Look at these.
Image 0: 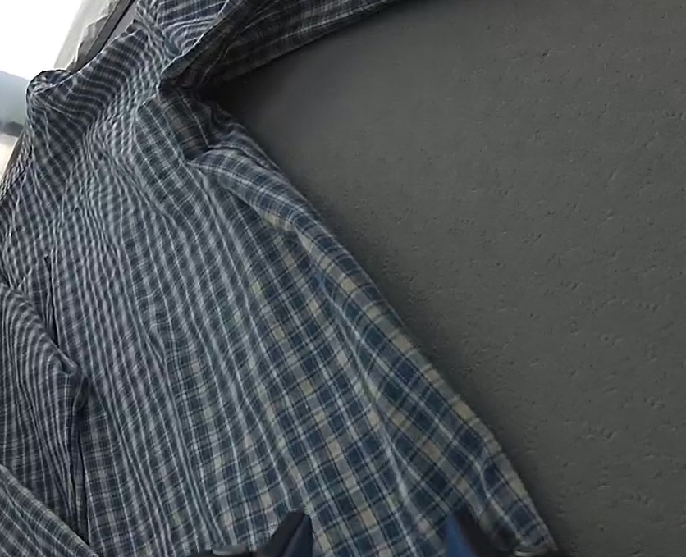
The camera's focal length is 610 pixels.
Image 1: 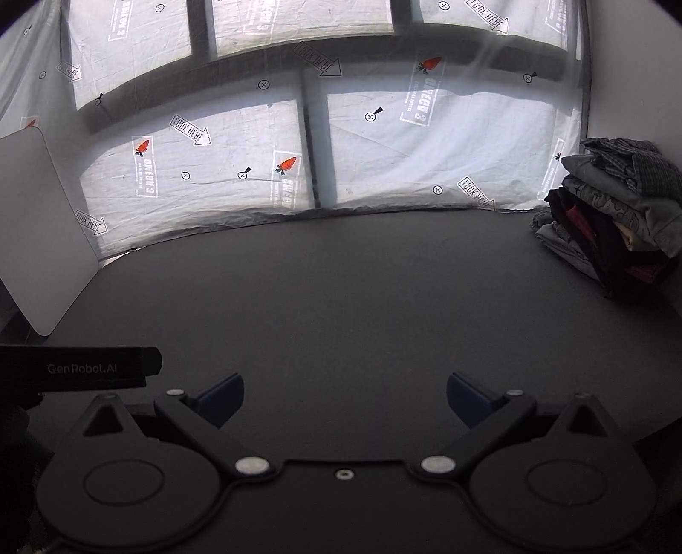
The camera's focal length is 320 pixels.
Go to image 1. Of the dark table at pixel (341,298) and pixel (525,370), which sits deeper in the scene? dark table at pixel (341,298)
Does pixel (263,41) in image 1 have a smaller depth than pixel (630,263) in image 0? No
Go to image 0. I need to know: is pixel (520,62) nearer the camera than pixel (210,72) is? Yes
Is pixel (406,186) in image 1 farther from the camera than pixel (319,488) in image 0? Yes
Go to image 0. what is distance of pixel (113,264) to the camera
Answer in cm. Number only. 34
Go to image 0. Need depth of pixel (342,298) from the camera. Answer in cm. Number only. 18
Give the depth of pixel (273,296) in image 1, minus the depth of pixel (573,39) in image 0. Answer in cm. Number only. 42
